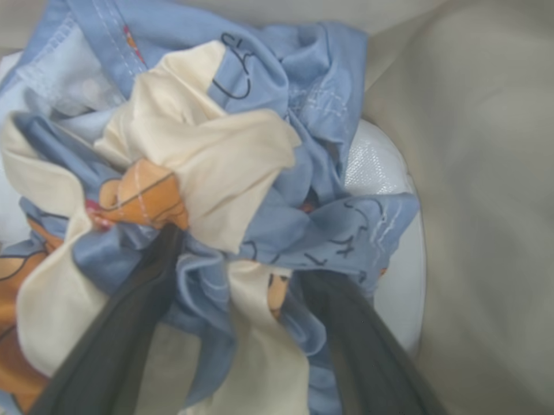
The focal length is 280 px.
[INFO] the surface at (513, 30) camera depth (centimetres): 13.8
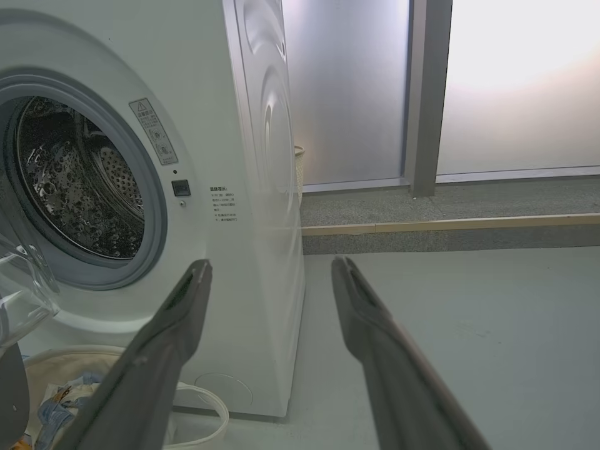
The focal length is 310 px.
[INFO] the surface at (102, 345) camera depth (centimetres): 50.4
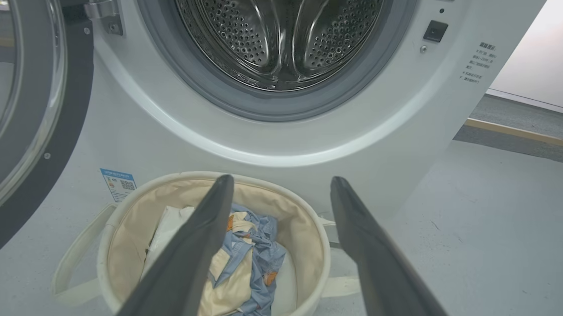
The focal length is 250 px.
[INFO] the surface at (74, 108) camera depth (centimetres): 28.4
